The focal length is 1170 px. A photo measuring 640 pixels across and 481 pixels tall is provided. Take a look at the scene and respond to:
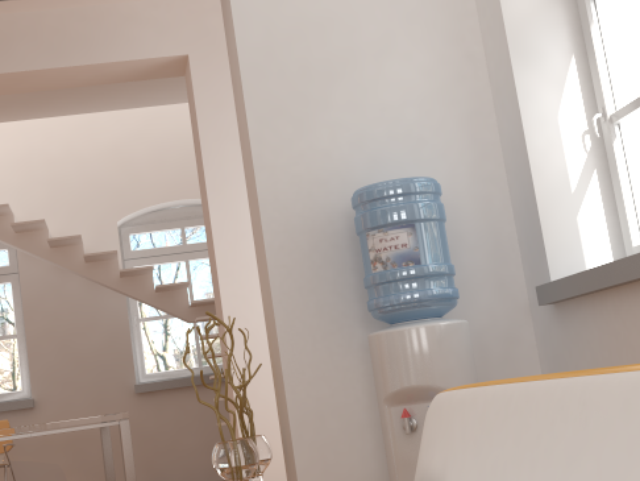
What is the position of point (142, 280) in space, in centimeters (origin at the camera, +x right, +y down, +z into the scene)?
(-162, 36, 1064)

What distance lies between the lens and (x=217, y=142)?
7.59m

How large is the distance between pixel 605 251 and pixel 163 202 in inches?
277

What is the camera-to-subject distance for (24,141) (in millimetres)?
11318

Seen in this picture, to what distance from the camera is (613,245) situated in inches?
196

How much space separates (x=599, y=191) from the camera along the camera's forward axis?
197 inches

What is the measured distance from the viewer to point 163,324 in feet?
43.8

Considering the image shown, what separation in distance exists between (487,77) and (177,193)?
6537mm

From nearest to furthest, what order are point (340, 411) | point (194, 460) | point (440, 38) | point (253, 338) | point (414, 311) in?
1. point (414, 311)
2. point (340, 411)
3. point (440, 38)
4. point (253, 338)
5. point (194, 460)

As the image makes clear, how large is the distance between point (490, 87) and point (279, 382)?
163cm

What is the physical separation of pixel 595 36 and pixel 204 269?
8986 mm

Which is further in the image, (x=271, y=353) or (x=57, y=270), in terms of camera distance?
(x=57, y=270)

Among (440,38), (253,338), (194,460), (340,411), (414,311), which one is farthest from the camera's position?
(194,460)

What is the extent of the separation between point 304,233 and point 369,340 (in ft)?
1.92

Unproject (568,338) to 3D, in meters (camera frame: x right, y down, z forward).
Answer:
(1.00, 0.39, 4.80)

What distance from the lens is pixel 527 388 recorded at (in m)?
2.48

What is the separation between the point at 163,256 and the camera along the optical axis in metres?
11.7

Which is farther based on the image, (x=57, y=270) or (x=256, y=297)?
(x=57, y=270)

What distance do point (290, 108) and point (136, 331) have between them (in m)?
6.77

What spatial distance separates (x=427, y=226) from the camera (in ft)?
15.5

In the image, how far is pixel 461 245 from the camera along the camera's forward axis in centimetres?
518

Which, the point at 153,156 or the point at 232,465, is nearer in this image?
the point at 232,465

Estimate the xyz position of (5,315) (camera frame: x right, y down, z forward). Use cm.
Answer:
(-356, 85, 1308)
